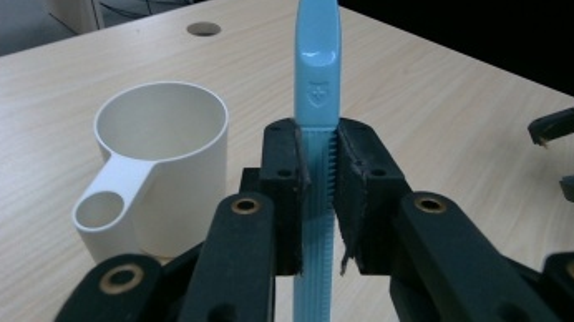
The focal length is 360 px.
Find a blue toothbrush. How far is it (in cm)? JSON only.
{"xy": [317, 52], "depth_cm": 8.8}
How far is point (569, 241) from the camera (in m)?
0.290
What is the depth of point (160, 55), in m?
0.450
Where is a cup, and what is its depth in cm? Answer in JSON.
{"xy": [138, 125], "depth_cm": 23.8}
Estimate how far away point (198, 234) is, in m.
0.236
